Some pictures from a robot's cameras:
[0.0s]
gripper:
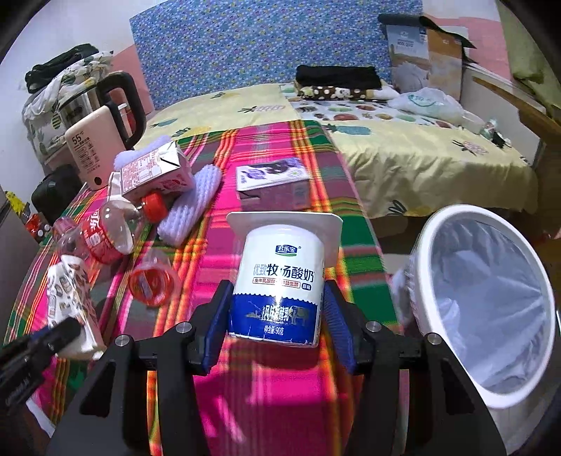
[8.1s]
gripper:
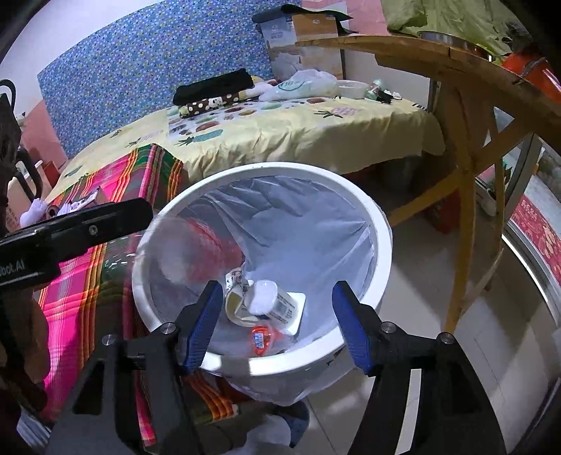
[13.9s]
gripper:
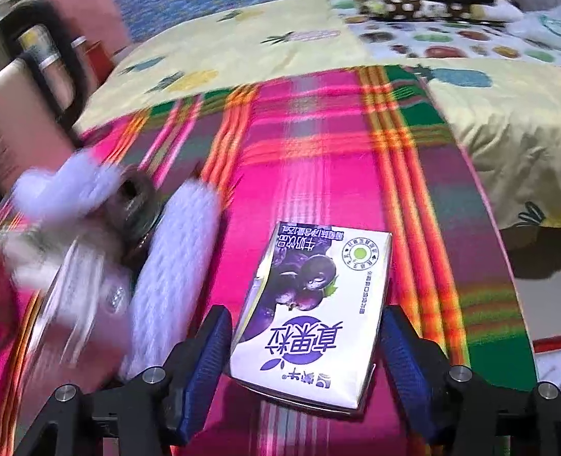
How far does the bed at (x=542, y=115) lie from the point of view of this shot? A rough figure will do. It's 320 millimeters away.
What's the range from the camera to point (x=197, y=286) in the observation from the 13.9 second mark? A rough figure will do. The depth is 151 millimeters.
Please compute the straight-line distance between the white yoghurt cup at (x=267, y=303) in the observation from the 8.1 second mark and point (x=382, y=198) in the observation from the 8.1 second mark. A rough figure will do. I'd say 854 millimeters.
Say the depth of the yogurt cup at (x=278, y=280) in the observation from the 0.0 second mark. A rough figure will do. About 88 millimeters.
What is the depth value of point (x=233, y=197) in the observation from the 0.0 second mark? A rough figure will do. It's roughly 242 millimeters from the lens.
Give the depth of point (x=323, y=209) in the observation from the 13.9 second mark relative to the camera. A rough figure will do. Somewhere near 182 millimeters.
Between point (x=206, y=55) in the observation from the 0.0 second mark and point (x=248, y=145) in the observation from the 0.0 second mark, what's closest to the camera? It looks like point (x=248, y=145) in the observation from the 0.0 second mark is nearer.
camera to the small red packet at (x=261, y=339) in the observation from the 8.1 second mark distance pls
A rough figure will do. Estimated at 227 millimeters.
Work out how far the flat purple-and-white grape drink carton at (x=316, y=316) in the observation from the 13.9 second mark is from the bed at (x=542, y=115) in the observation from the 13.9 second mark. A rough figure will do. About 469 millimeters, straight-line.
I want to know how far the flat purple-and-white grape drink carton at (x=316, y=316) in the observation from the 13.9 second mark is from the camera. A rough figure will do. The depth is 98 millimeters.
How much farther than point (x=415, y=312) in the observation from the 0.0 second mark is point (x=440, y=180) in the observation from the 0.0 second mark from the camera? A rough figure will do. That's about 323 millimeters.
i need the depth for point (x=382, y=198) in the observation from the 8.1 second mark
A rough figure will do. About 889 millimeters from the camera.
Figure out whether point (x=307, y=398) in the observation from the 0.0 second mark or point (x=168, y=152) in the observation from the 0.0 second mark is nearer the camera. That's point (x=307, y=398) in the observation from the 0.0 second mark.
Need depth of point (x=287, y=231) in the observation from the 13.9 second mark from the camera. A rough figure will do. Depth: 122 millimeters.
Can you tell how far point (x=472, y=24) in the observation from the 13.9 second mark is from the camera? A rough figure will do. Estimated at 629 millimeters.
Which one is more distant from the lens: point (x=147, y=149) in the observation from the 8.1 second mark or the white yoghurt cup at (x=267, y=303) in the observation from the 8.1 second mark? Point (x=147, y=149) in the observation from the 8.1 second mark is further.
